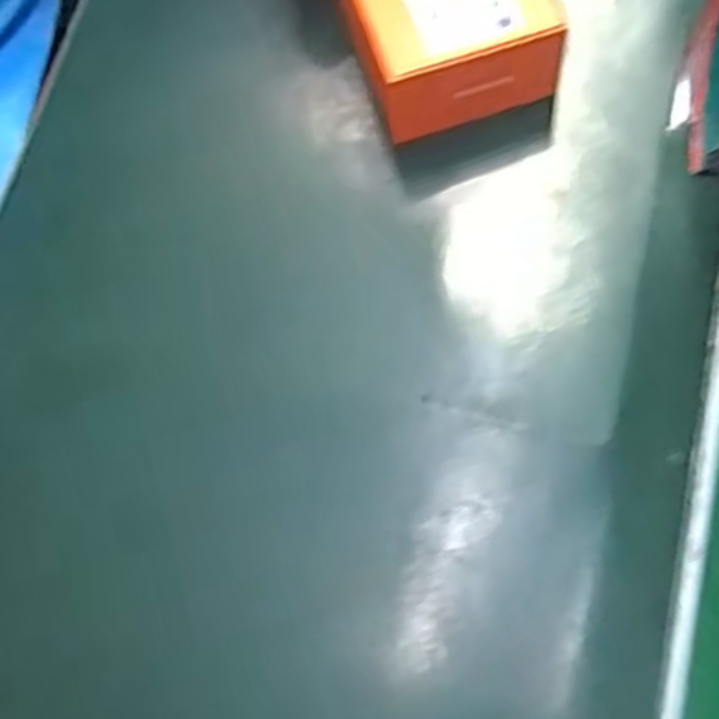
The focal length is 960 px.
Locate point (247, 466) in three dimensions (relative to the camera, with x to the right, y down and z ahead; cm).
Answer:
(-5.7, 5.5, 50.1)

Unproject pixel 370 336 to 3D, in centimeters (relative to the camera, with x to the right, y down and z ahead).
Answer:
(0.6, -1.2, 50.3)

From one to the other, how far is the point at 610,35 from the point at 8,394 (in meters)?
0.388

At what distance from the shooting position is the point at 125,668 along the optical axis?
46.9 centimetres

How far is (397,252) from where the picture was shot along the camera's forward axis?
1.687 ft

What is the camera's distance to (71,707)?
0.461 m

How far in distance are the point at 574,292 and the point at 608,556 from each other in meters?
0.137

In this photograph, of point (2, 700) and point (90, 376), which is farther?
point (90, 376)

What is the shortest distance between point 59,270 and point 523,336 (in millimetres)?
249

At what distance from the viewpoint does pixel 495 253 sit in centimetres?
51.0

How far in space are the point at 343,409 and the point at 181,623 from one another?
13.2 cm

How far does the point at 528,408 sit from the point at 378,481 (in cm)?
8.3

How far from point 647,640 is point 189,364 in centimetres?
26.9

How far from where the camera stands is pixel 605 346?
48.1cm

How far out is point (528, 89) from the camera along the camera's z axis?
526mm

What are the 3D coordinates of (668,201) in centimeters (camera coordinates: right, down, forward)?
(16.8, -8.6, 51.5)

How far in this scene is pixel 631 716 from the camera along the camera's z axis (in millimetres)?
427

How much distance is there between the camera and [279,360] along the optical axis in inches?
20.10

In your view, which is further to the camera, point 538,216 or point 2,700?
point 538,216

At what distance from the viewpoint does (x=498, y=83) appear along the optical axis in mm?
513

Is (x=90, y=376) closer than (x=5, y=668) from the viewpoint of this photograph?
No
